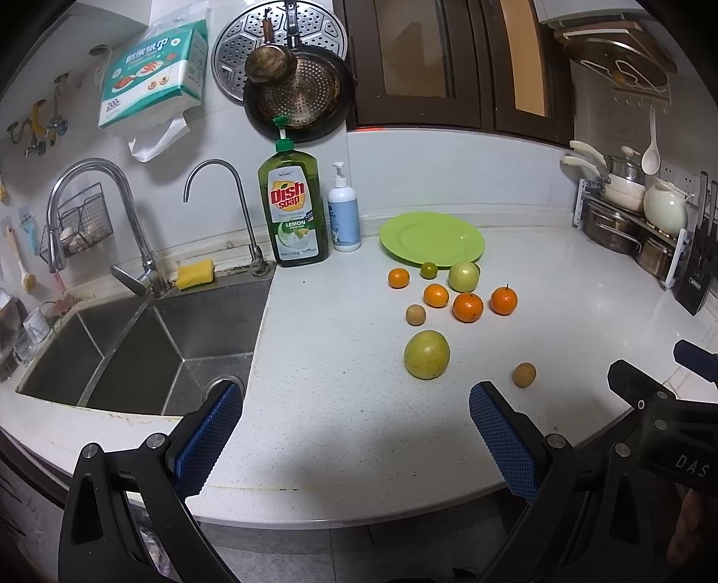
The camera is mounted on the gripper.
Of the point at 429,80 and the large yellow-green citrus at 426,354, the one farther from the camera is the point at 429,80.
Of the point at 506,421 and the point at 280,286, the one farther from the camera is the point at 280,286.
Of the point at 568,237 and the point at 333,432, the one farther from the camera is the point at 568,237.
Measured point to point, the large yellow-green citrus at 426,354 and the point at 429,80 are 67.6 cm apart.
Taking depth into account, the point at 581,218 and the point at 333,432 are 92.1 cm apart.
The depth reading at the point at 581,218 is 62.3 cm.
